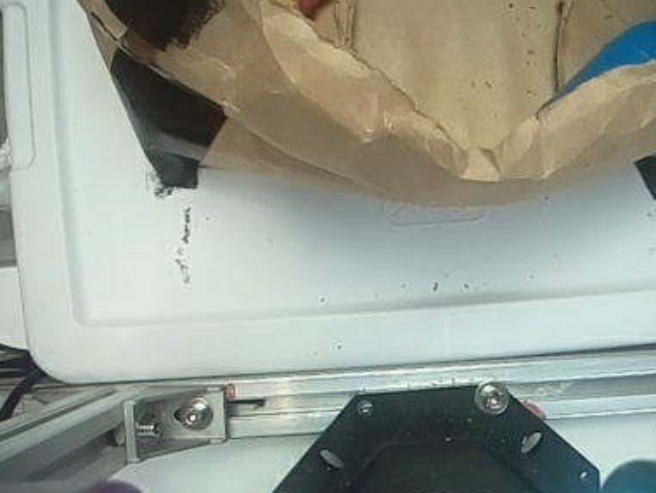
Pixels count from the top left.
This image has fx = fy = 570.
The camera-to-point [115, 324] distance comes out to twenty-nine centimetres.
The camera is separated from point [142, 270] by thirty centimetres.
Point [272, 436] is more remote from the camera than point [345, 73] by twelve centimetres.
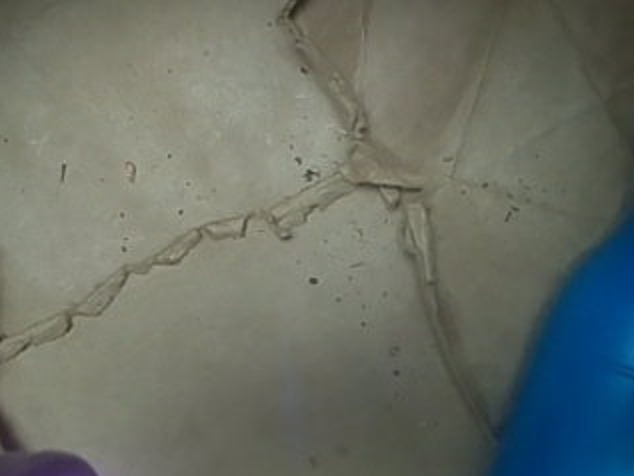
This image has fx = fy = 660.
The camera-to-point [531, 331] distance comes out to sixteen centimetres.
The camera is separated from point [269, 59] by sixteen centimetres.
